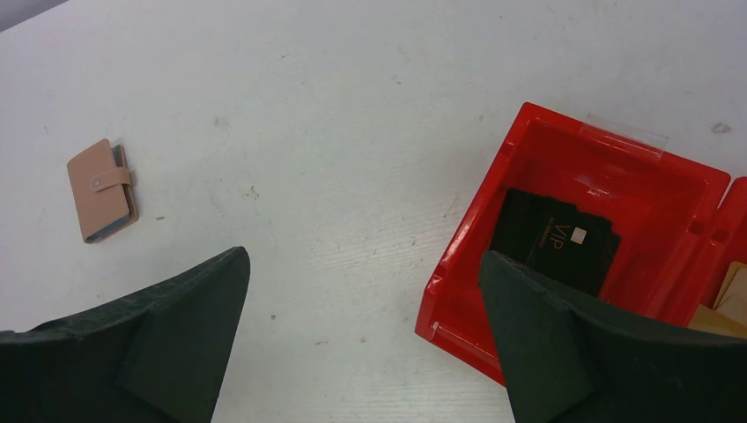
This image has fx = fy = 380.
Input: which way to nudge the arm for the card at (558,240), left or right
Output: right
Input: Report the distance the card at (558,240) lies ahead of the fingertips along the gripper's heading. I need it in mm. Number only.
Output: 89
